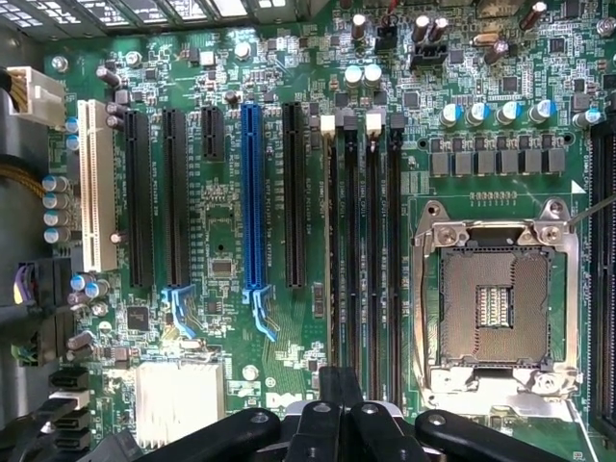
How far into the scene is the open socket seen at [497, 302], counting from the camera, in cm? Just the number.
18.2
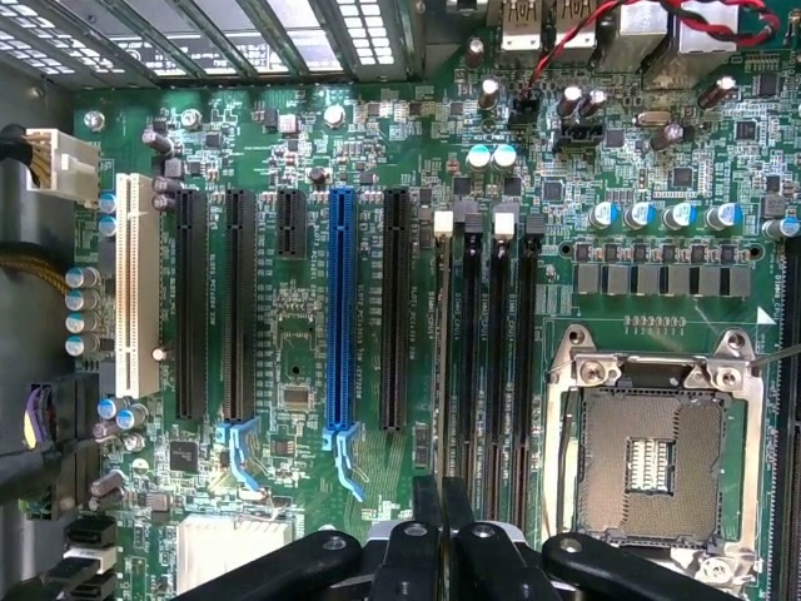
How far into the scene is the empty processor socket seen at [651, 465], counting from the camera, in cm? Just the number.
18.2
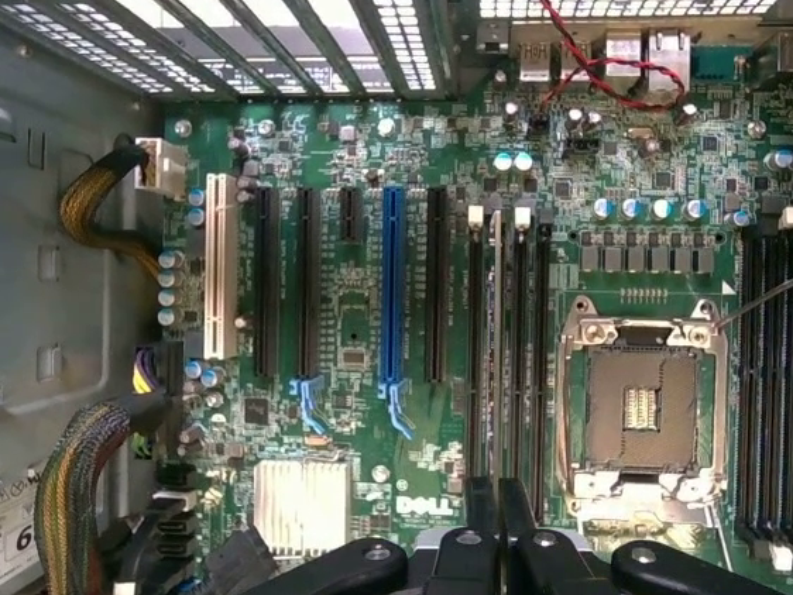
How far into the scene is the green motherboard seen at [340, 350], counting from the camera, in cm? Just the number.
26.7
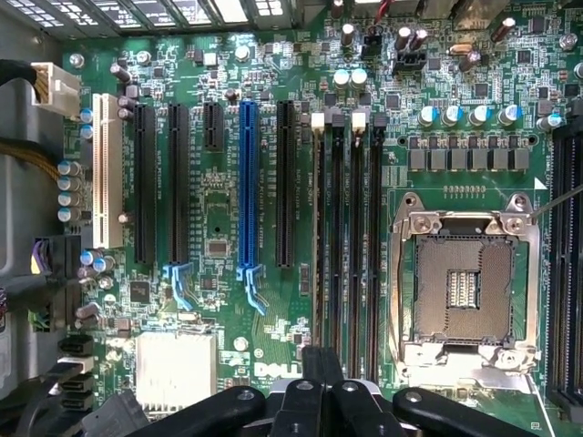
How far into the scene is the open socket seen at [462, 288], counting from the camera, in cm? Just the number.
19.2
